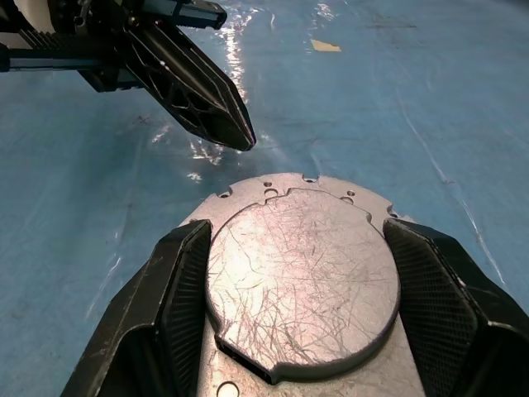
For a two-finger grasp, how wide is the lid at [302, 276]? 4.9 cm
